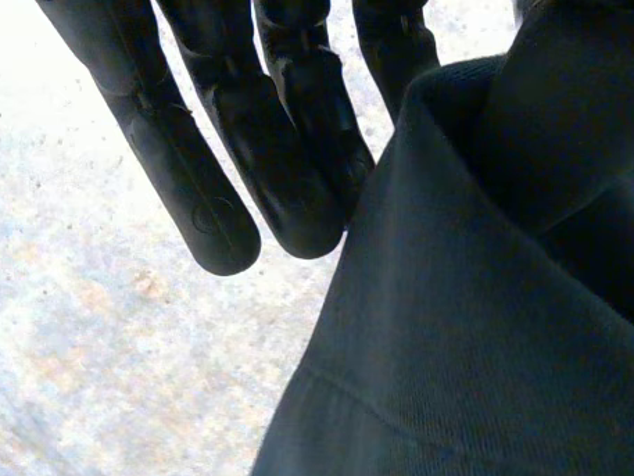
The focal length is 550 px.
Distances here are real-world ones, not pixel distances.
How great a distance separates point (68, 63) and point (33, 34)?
0.051m

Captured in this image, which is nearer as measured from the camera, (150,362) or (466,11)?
(150,362)

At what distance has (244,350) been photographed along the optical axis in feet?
2.364

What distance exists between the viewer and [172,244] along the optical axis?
718 millimetres

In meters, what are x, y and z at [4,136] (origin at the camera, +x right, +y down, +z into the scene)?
(-0.374, -0.121, 0.696)

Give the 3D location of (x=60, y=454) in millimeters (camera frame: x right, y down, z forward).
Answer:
(-308, 262, 672)

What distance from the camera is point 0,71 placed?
70.2 cm

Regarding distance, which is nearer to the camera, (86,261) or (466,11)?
(86,261)

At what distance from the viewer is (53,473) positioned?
2.195ft

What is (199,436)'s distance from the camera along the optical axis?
2.299 ft

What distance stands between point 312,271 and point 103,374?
29.1 centimetres

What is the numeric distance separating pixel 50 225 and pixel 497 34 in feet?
2.246

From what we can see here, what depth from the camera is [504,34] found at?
0.830 meters

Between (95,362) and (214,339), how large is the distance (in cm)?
14.4

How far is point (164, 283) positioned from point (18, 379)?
199 mm

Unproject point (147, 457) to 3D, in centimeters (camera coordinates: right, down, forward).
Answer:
(-21.1, 27.5, 68.8)

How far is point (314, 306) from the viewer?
74.2 cm

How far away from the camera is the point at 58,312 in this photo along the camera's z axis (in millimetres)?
688

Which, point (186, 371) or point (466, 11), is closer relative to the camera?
point (186, 371)

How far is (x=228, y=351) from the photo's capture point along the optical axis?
717mm

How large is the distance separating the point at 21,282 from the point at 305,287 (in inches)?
13.54
